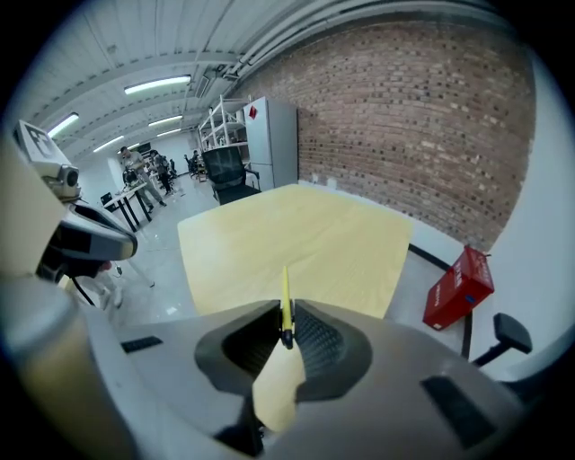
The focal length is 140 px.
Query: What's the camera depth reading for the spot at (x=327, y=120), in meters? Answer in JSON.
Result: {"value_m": 1.32}
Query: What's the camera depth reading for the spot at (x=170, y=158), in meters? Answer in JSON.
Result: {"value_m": 3.94}
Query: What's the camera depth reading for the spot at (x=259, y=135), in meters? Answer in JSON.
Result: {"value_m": 1.47}
